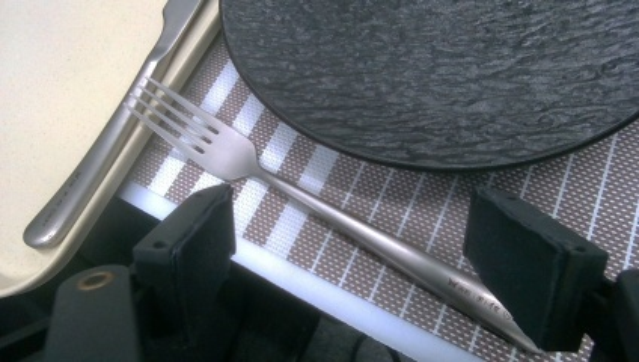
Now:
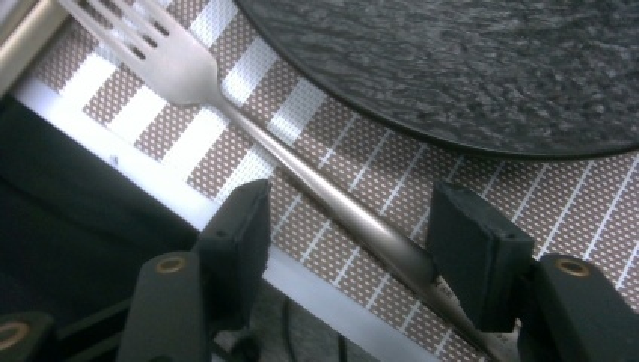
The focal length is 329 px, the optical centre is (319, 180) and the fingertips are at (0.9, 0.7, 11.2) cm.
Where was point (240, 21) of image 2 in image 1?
[267, 114]
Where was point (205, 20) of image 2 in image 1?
[242, 118]
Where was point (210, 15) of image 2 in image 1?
[245, 114]
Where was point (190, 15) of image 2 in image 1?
[232, 117]
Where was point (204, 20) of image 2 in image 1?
[241, 118]
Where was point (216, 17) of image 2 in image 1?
[250, 114]
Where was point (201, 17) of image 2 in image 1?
[239, 116]
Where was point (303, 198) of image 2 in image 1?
[333, 234]
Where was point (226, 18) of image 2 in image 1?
[257, 114]
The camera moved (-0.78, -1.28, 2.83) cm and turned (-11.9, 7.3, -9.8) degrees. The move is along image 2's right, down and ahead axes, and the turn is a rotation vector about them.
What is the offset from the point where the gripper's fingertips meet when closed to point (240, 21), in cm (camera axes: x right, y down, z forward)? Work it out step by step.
Same point in image 1: (267, 114)
Lens distortion: small
With the camera's turn undone = (267, 114) rotated by (11.9, -7.3, 9.8) degrees = (237, 23)
Shift in x = 237 - 240 = -3 px, too small to triangulate
Depth ≈ 11.8 cm
Right of the camera = (x - centre x) × depth / focal length = (240 - 319) × 11.8 / 329 = -2.8 cm
Down from the camera = (y - centre y) × depth / focal length = (21 - 180) × 11.8 / 329 = -5.7 cm
From the fingertips = (right, down, depth) - fingertips = (-2.8, -5.7, 11.8) - (0.9, 0.7, 11.2) = (-3.7, -6.4, 0.6) cm
Between the fingers? no
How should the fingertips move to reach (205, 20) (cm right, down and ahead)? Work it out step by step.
Same point in image 1: (242, 118)
Lens distortion: small
With the camera's turn undone = (242, 118) rotated by (11.9, -7.3, 9.8) degrees = (209, 22)
Shift in x = 209 - 205 = 4 px, too small to triangulate
Depth ≈ 11.8 cm
Right of the camera = (x - centre x) × depth / focal length = (205 - 319) × 11.8 / 329 = -4.1 cm
Down from the camera = (y - centre y) × depth / focal length = (20 - 180) × 11.8 / 329 = -5.7 cm
From the fingertips = (right, down, depth) - fingertips = (-4.1, -5.7, 11.8) - (0.9, 0.7, 11.2) = (-5.0, -6.4, 0.6) cm
Between the fingers? no
